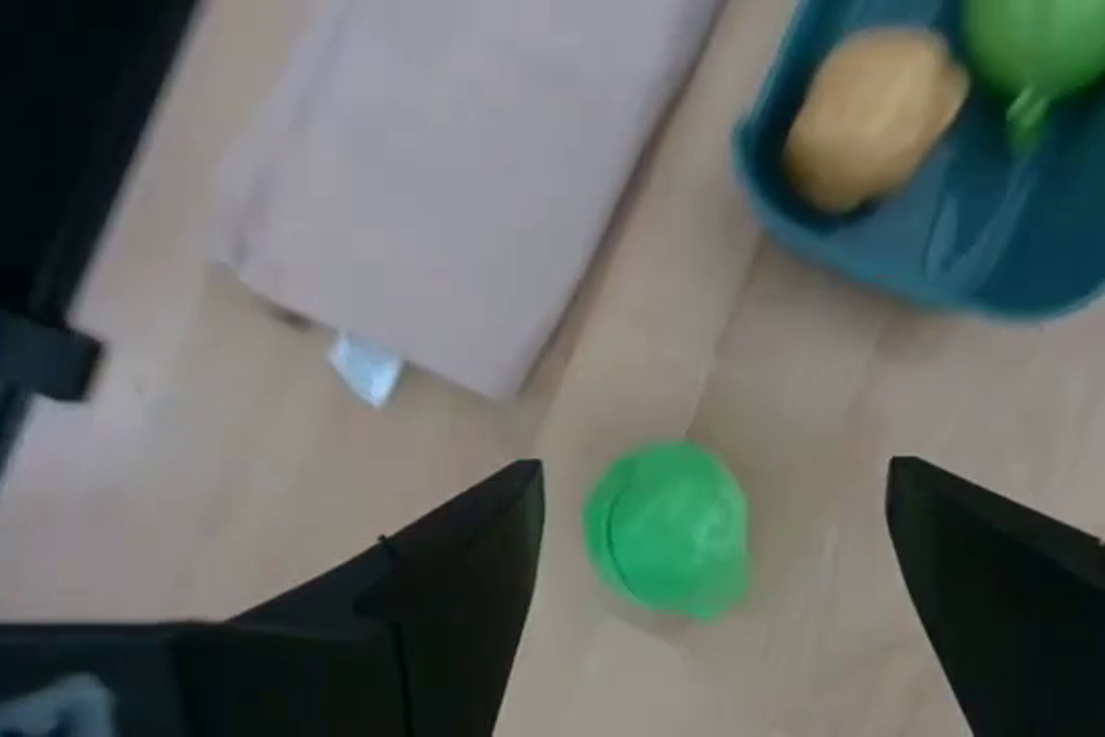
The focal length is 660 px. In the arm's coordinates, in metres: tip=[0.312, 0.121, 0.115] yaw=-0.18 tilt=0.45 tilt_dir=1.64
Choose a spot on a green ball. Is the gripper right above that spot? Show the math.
Green ball: at (668, 502)
Going straight down, the gripper lands at: (718, 455)
Gap right in the image: about -0.013 m
Gap up in the image: about -0.012 m
Image right, in the arm's axes = (cos(yaw), sin(yaw)) = (cos(-0.18), sin(-0.18)) = (0.984, -0.179)
Image up, in the arm's axes = (-sin(yaw), cos(yaw)) = (0.179, 0.984)
Move = gap right * image right + gap up * image up = -0.013 * (0.984, -0.179) + (-0.012) * (0.179, 0.984) = (-0.015, -0.009) m
Target = tip + move = (0.312, 0.121) + (-0.015, -0.009) = (0.297, 0.112) m
Length of the move = sqrt((-0.015)^2 + (-0.009)^2) = 0.017 m
Lined up (within 0.02 m)? 0.017 < 0.02, so yes
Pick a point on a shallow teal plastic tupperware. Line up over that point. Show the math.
Shallow teal plastic tupperware: at (1003, 238)
Going straight down, the gripper lands at: (718, 455)
Gap right in the image: about 0.090 m
Gap up in the image: about 0.068 m
Image right, in the arm's axes = (cos(yaw), sin(yaw)) = (cos(-0.18), sin(-0.18)) = (0.984, -0.179)
Image up, in the arm's axes = (-sin(yaw), cos(yaw)) = (0.179, 0.984)
Move = gap right * image right + gap up * image up = 0.090 * (0.984, -0.179) + 0.068 * (0.179, 0.984) = (0.101, 0.051) m
Target = tip + move = (0.312, 0.121) + (0.101, 0.051) = (0.413, 0.172) m
Length of the move = sqrt(0.101^2 + 0.051^2) = 0.113 m
Lined up to begin with (within 0.02 m)? 0.113 >= 0.02, so no
